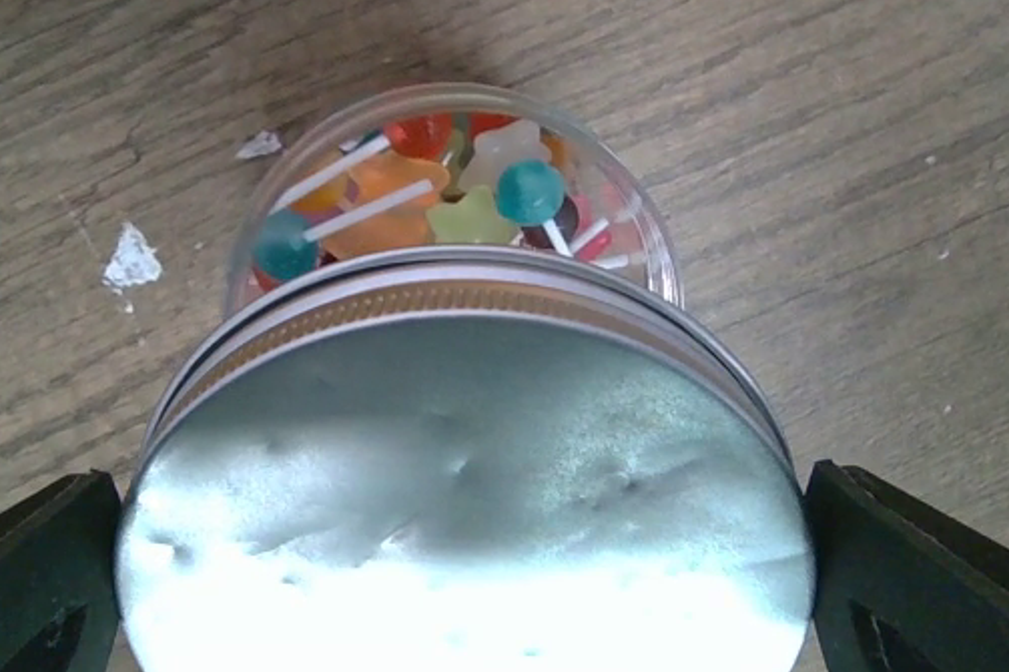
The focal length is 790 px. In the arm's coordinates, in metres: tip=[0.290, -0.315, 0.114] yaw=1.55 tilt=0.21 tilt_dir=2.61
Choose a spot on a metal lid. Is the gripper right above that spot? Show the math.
Metal lid: pixel (462, 474)
Going straight down, the gripper lands at: (464, 515)
Gap right in the picture: about -0.001 m
Gap up in the picture: about 0.010 m
Picture right, in the arm's axes = (cos(yaw), sin(yaw)) = (cos(1.55), sin(1.55)) = (0.021, 1.000)
Picture up, in the arm's axes = (-sin(yaw), cos(yaw)) = (-1.000, 0.021)
Move = gap right * picture right + gap up * picture up = -0.001 * (0.021, 1.000) + 0.010 * (-1.000, 0.021) = (-0.010, -0.001) m
Target = tip + move = (0.290, -0.315) + (-0.010, -0.001) = (0.280, -0.316) m
Distance to move = sqrt((-0.010)^2 + (-0.001)^2) = 0.010 m
Lined up (within 0.02 m)? 0.010 < 0.02, so yes
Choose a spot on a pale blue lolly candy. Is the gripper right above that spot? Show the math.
Pale blue lolly candy: pixel (283, 253)
Going straight down, the gripper lands at: (464, 515)
Gap right in the picture: about -0.029 m
Gap up in the picture: about 0.013 m
Picture right, in the arm's axes = (cos(yaw), sin(yaw)) = (cos(1.55), sin(1.55)) = (0.021, 1.000)
Picture up, in the arm's axes = (-sin(yaw), cos(yaw)) = (-1.000, 0.021)
Move = gap right * picture right + gap up * picture up = -0.029 * (0.021, 1.000) + 0.013 * (-1.000, 0.021) = (-0.014, -0.029) m
Target = tip + move = (0.290, -0.315) + (-0.014, -0.029) = (0.276, -0.344) m
Distance to move = sqrt((-0.014)^2 + (-0.029)^2) = 0.032 m
Lined up (within 0.02 m)? 0.032 >= 0.02, so no
